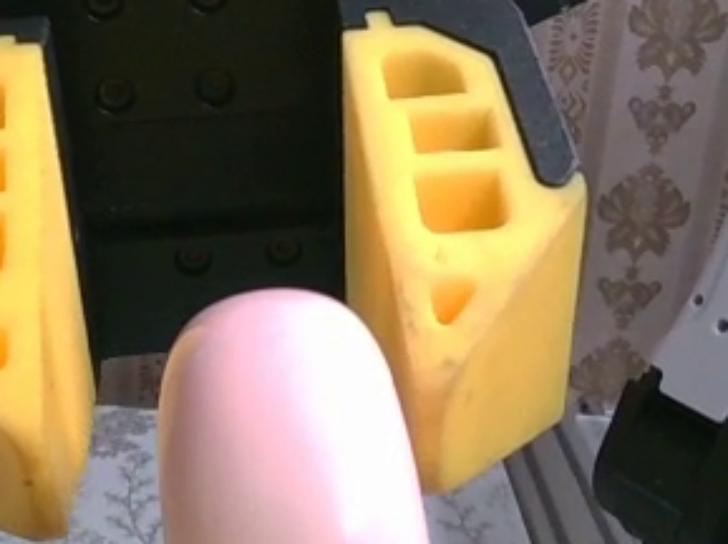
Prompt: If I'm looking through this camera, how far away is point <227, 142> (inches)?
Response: 6.4 in.

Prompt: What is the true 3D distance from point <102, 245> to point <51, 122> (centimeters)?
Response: 3.7 cm.

